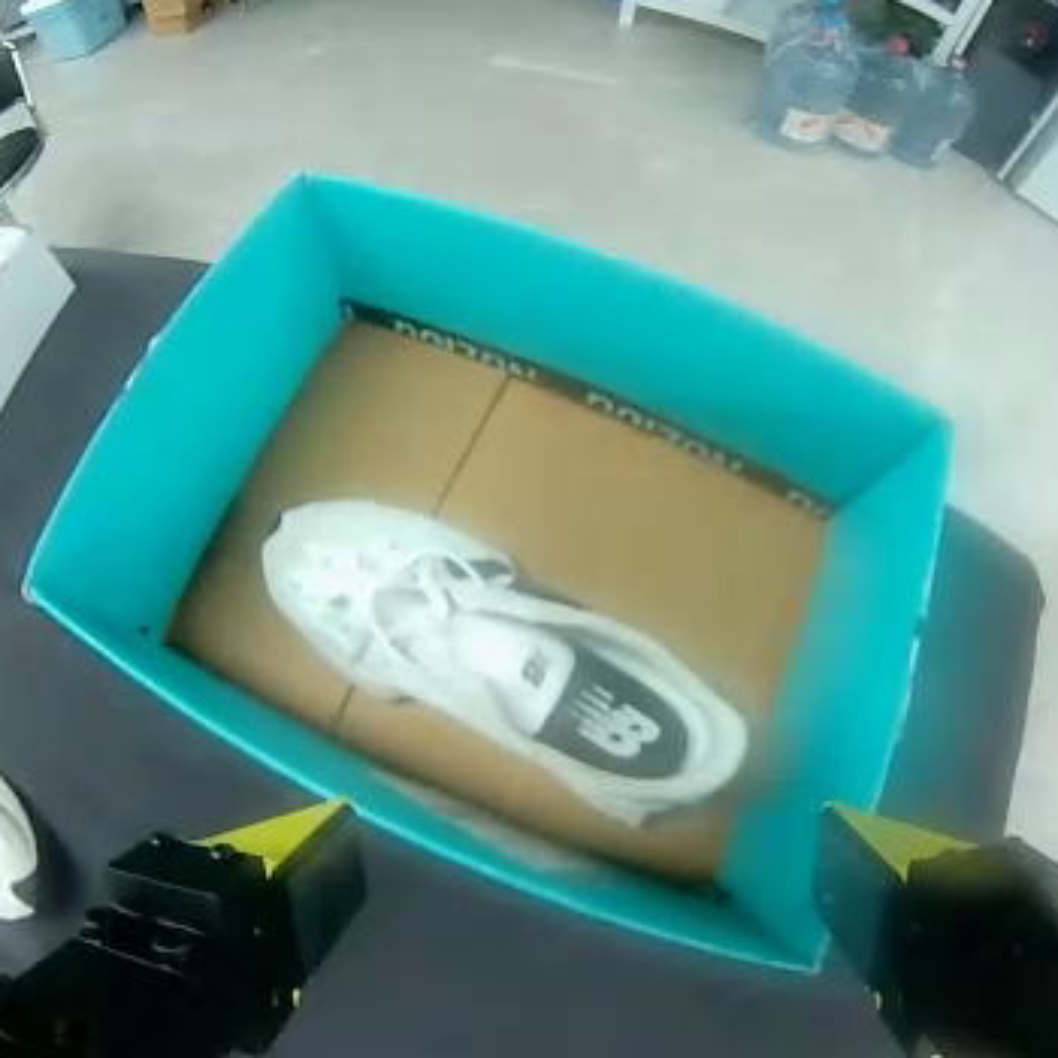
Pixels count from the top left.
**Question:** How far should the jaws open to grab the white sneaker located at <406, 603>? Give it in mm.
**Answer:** 74

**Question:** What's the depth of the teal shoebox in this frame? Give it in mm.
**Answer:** 352

